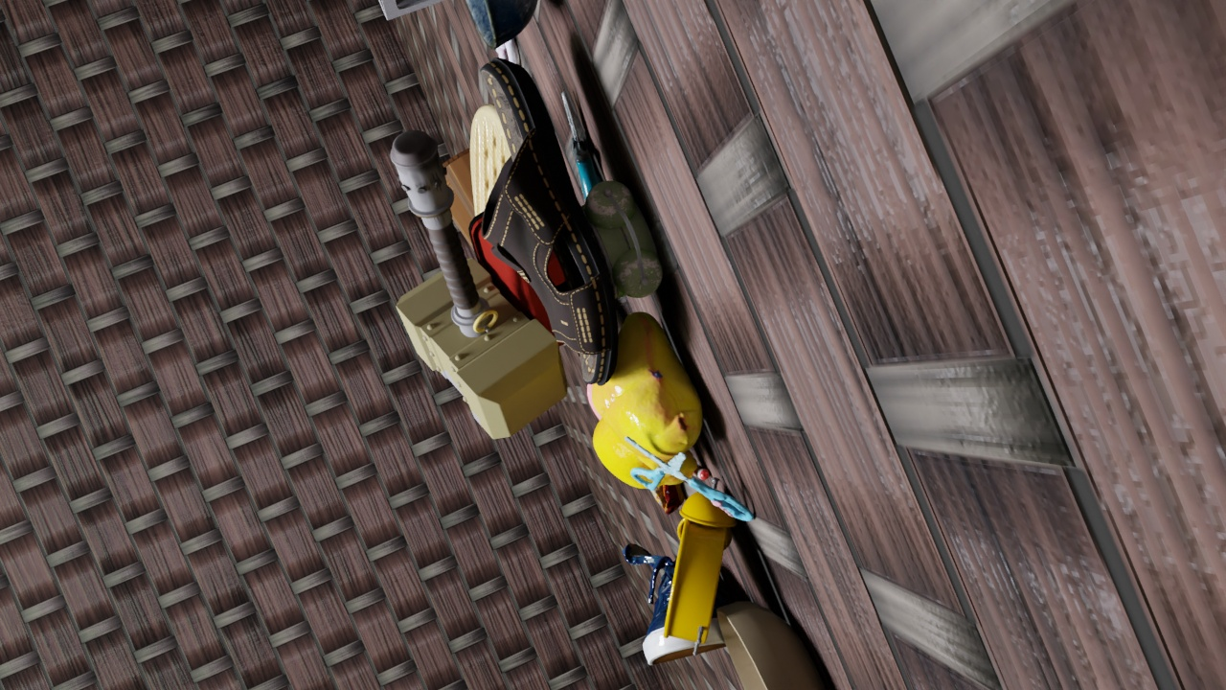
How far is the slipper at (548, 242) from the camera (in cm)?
68.8
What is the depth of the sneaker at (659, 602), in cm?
97.0
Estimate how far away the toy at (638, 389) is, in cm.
79.8
